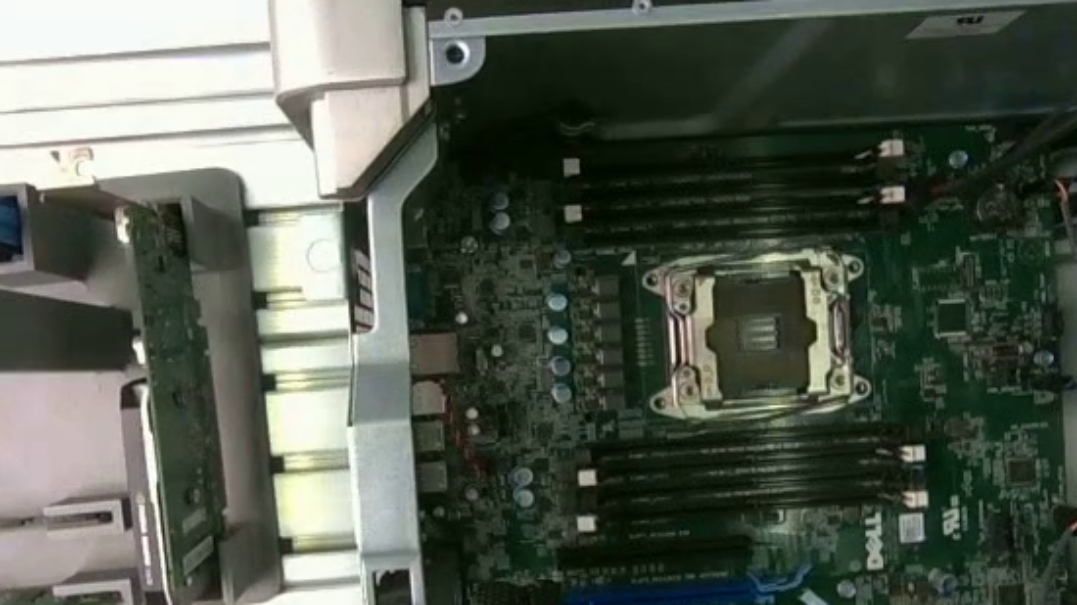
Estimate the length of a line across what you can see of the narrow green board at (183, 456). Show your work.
Real size: about 16.0 cm
Edge pixels: (154, 206), (200, 599)
Size in the image = sqrt((200 - 154)^2 + (599 - 206)^2) = 396 px
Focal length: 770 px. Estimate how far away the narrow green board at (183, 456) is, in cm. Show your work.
Distance = focal length * real size / size in the image = 770 * 16.0 / 396 = 31.1 cm
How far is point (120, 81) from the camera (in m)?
0.365
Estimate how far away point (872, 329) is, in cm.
35.4
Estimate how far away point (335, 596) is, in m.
0.371
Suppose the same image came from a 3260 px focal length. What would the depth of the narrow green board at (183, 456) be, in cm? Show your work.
Distance = focal length * real size / size in the image = 3260 * 16.0 / 396 = 131.7 cm
